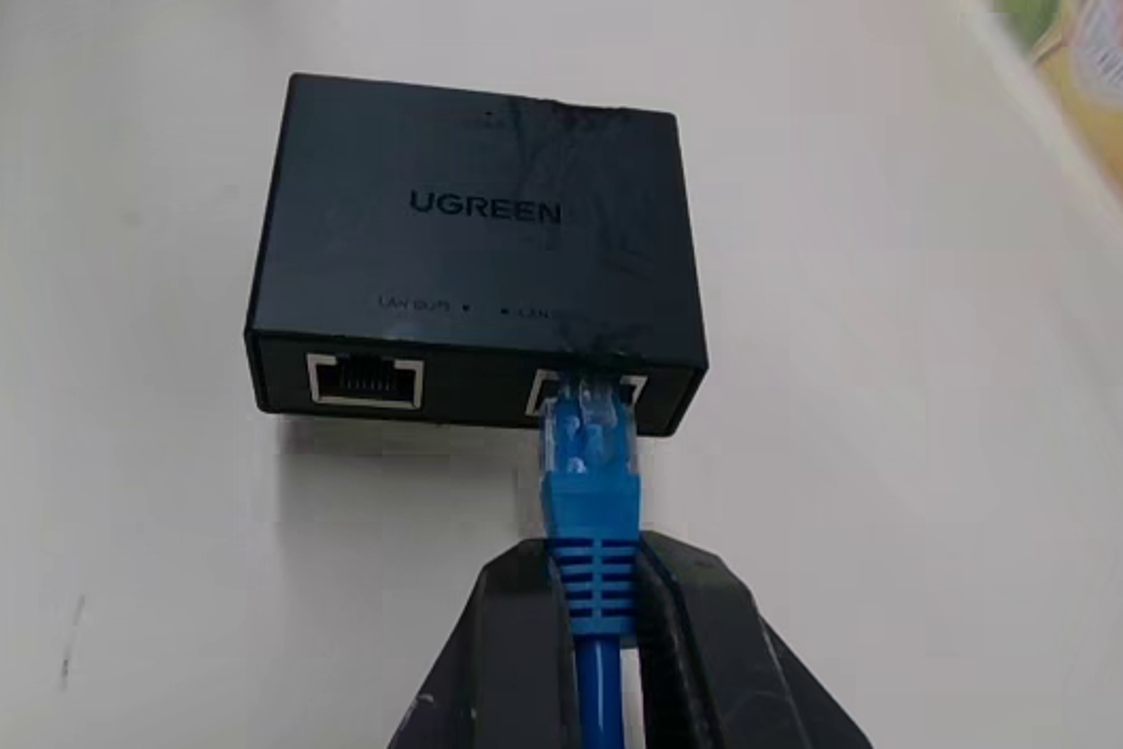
The small black box has a width of 5.4 cm.
In this image, the depth of the small black box is roughly 10.2 cm.
